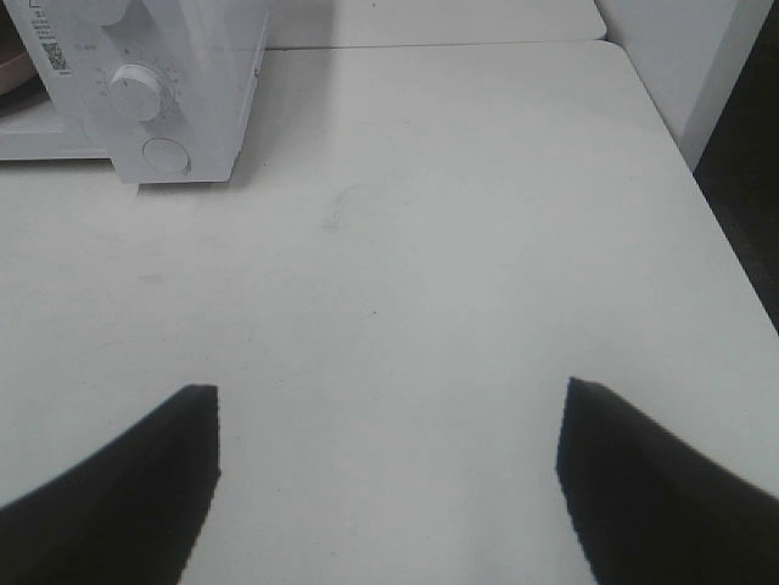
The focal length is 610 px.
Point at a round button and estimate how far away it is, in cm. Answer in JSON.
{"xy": [166, 155], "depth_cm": 49.8}
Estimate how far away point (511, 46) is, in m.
0.69
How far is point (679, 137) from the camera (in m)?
0.58
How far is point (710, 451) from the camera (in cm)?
36.5
